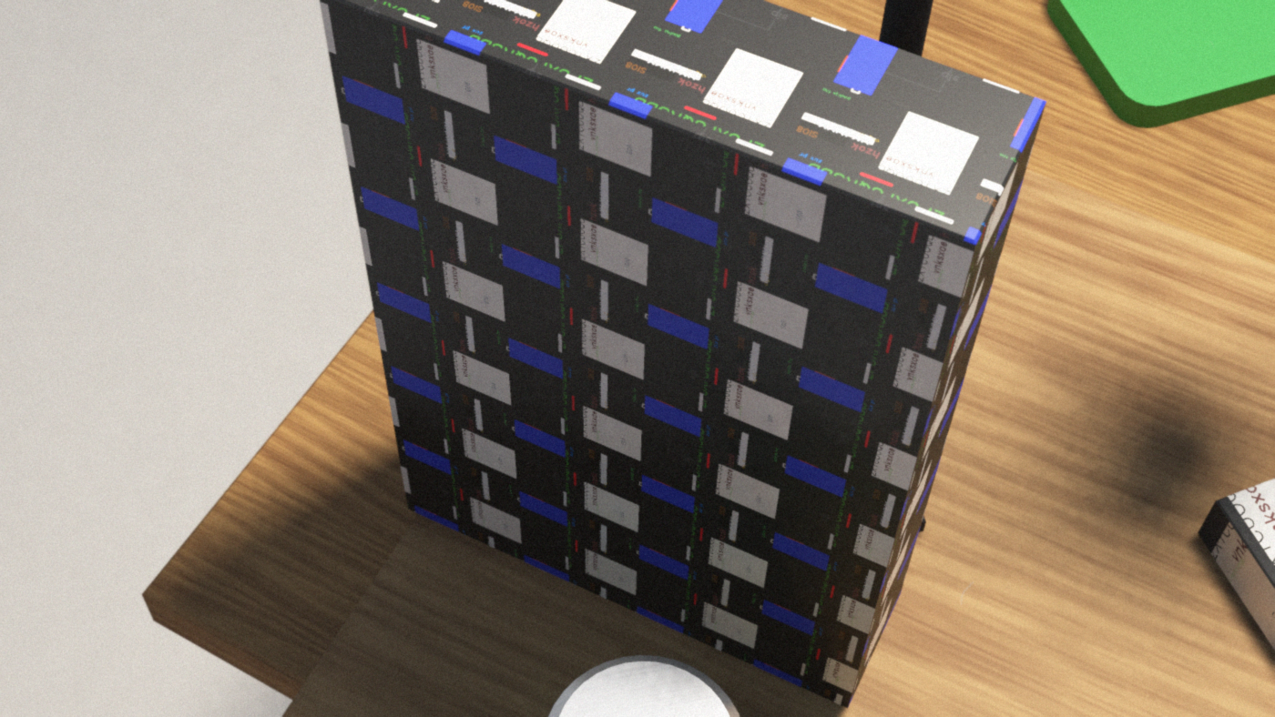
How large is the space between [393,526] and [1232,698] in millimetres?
346

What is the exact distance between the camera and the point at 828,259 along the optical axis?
0.508 metres

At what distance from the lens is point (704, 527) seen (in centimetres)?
66.0

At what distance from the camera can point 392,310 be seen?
0.643 meters

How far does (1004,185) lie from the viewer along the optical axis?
48.6 cm

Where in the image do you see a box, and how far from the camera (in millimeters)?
[678,296], 555 millimeters

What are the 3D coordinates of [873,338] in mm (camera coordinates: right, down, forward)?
(68, -6, 526)

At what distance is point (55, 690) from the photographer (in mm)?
1555

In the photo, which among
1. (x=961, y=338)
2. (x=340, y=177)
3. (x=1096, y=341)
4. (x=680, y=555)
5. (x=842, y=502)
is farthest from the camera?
(x=340, y=177)

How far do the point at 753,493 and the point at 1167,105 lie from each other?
378mm

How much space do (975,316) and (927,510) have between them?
8.82 inches

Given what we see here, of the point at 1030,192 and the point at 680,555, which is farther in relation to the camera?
the point at 1030,192

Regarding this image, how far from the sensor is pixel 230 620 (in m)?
0.739

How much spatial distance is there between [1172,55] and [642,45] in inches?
19.45

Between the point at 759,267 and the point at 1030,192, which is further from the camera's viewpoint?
the point at 1030,192

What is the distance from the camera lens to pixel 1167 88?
909 mm

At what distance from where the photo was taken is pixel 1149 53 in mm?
922

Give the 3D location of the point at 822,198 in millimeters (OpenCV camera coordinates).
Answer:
(50, -43, 489)
